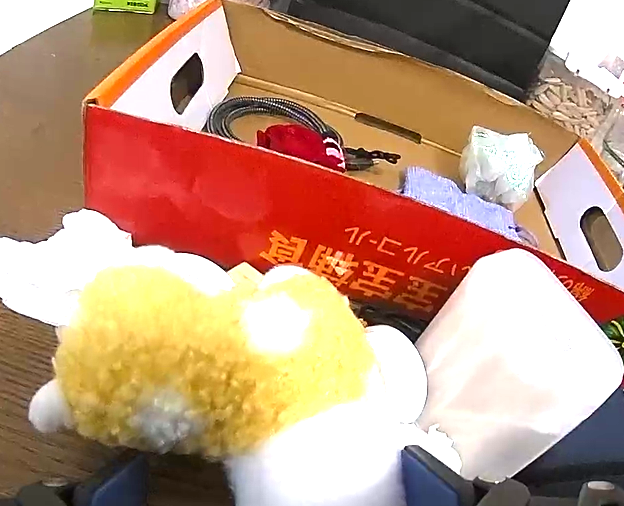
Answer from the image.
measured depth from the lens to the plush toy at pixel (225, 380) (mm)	126
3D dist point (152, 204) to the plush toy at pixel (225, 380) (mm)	111
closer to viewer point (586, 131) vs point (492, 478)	point (492, 478)
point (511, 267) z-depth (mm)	162
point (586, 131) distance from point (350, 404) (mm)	513
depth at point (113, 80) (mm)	200
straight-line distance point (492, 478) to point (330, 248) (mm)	116
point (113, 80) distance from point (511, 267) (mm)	178
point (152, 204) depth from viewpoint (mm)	210
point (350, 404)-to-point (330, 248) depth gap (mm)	86
